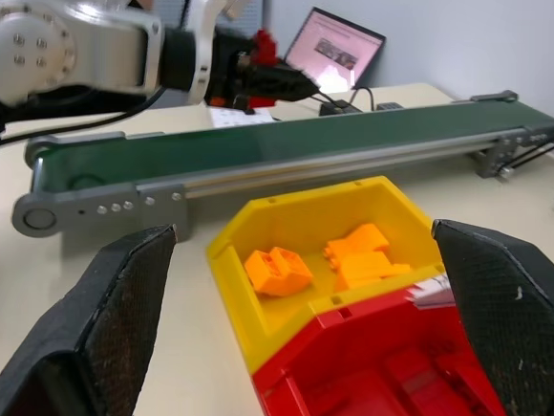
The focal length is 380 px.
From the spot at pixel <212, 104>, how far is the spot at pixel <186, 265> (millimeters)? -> 149 mm.
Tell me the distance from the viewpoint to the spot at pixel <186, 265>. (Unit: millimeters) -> 350 mm.
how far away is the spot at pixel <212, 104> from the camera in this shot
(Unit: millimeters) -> 308 mm.
